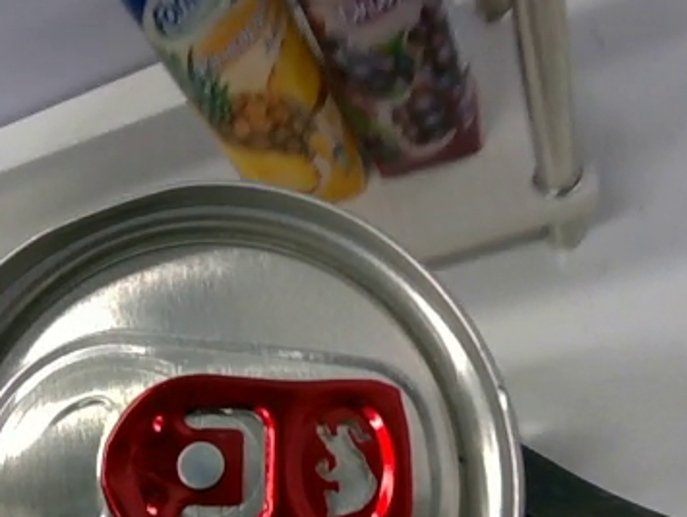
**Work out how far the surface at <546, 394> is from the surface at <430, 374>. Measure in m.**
~0.415 meters

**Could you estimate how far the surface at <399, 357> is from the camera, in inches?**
~3.2 inches

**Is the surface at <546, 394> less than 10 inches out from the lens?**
no

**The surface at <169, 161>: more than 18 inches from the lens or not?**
yes

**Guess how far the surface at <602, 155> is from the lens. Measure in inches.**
~21.5 inches

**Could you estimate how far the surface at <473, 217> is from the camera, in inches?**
~18.7 inches

